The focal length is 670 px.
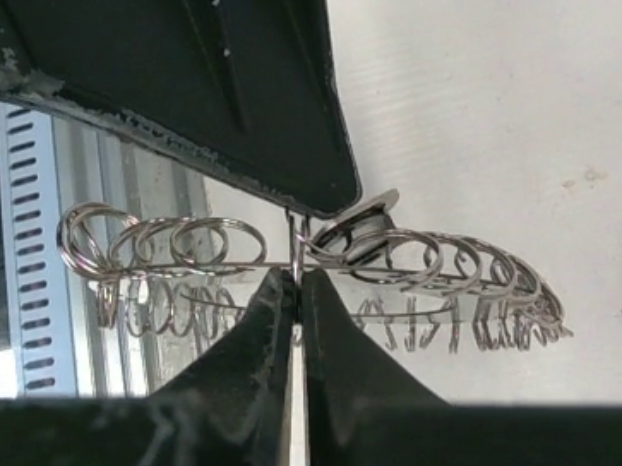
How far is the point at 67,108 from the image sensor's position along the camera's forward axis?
11.4cm

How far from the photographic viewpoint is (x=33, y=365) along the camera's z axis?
1.236ft

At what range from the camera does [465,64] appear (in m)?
0.362

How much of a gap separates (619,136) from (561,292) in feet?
0.284

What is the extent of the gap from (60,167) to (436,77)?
0.228 meters

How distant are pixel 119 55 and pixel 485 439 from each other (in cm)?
10.5

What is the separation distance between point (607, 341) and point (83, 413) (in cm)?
33.1

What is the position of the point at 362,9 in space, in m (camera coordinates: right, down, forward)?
(0.029, -0.129, 0.379)

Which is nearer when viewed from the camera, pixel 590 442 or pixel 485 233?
pixel 590 442

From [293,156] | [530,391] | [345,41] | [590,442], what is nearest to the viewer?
[590,442]

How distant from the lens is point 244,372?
88 mm

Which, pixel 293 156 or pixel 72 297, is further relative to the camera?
pixel 72 297

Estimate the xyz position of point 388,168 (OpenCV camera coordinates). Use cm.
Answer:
(4.1, -3.5, 35.9)

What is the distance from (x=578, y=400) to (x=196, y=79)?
26.8 centimetres

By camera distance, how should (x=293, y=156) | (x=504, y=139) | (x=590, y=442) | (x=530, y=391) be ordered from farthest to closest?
(x=504, y=139) → (x=530, y=391) → (x=293, y=156) → (x=590, y=442)

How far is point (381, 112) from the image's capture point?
36.5 centimetres

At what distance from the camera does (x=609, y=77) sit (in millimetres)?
347

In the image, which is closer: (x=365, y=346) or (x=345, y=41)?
(x=365, y=346)

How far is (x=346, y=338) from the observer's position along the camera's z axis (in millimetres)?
103

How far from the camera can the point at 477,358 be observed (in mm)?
333

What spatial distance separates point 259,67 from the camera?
5.36 inches

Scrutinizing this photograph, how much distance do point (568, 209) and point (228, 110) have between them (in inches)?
9.92

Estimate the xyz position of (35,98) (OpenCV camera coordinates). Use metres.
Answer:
(-0.045, -0.022, 0.107)
